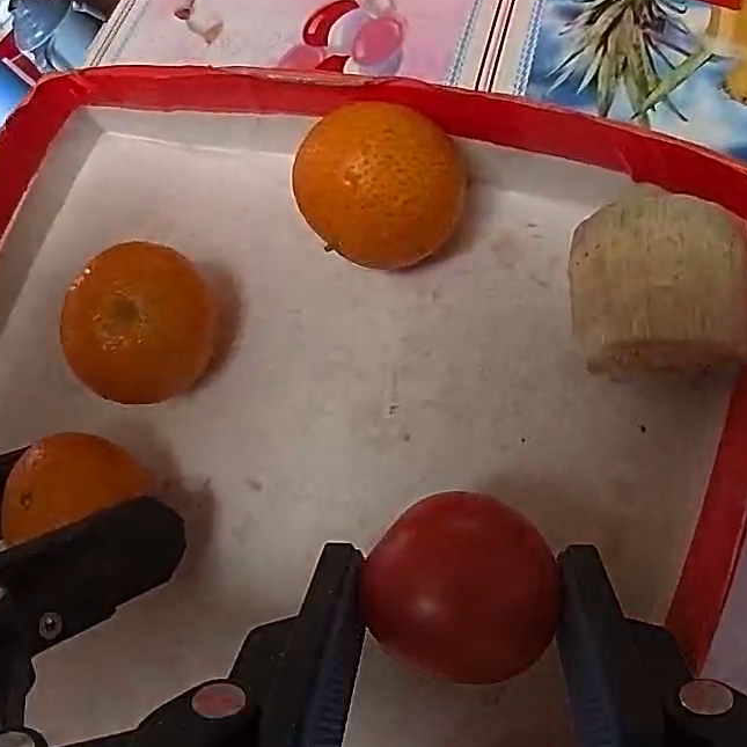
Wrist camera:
(1) What is the true 3D distance from the orange at (x=143, y=308) to the tomato at (x=458, y=590)?
1: 3.4in 2: 2.3in
Solution: 1: 3.4in
(2) Any idea how wide the tomato at (x=458, y=590) is?
1: 1.7in 2: 1.2in
Solution: 2: 1.2in
(3) Which sits in front relative to the camera, the tomato at (x=458, y=590) or the orange at (x=143, y=308)?
1: the tomato 2: the orange
Solution: 1: the tomato
